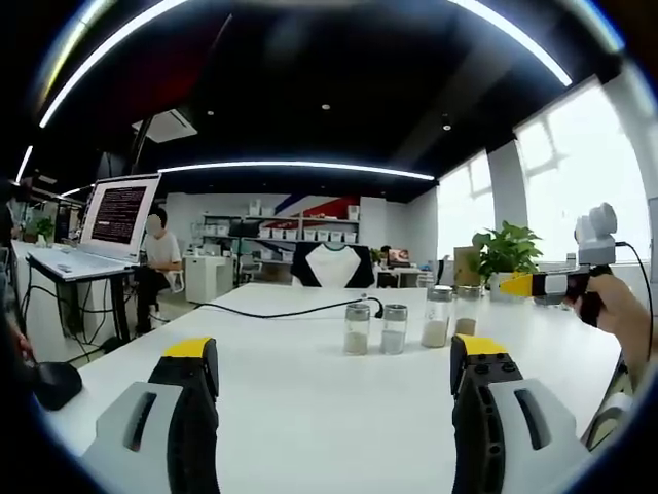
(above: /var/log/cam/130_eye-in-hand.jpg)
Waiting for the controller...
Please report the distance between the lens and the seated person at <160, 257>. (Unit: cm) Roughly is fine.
159 centimetres
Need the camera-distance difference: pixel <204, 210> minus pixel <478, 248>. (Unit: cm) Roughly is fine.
396 centimetres
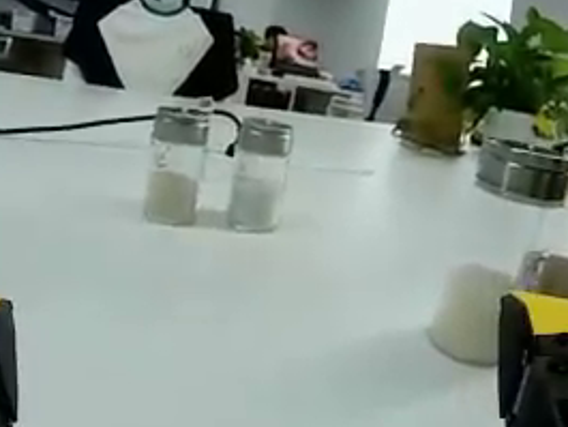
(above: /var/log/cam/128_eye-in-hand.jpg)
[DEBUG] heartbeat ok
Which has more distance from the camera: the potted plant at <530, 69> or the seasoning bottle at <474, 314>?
the potted plant
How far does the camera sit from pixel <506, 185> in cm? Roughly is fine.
21 centimetres
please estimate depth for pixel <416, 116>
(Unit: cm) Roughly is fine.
106 centimetres
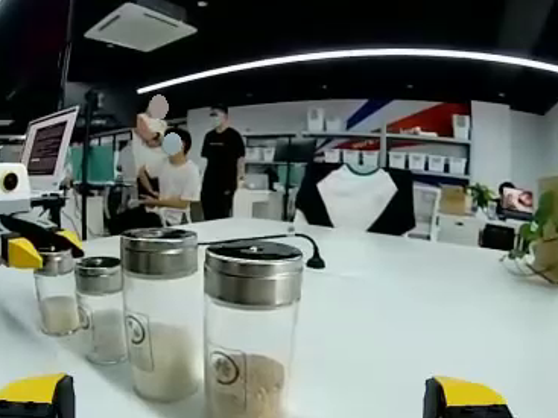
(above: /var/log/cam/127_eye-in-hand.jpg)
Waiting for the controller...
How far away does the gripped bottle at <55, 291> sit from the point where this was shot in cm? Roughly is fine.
25 centimetres
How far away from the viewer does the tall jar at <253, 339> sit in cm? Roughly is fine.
15 centimetres
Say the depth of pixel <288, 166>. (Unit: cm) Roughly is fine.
405 centimetres
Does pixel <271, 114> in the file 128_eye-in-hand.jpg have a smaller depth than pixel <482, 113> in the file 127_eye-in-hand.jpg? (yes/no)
yes
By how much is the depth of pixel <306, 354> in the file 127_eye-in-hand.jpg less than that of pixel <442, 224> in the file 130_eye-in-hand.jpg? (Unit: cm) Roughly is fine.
362 centimetres
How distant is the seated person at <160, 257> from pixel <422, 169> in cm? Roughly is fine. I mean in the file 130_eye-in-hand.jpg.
436 centimetres
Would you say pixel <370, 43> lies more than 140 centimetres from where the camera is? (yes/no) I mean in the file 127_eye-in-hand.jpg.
yes
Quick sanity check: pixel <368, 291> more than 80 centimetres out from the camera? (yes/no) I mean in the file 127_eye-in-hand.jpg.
no
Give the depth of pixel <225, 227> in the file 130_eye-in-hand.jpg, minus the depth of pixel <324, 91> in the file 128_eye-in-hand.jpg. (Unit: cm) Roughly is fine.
167 centimetres
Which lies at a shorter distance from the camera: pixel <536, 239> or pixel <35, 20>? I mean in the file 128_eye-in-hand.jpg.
pixel <536, 239>
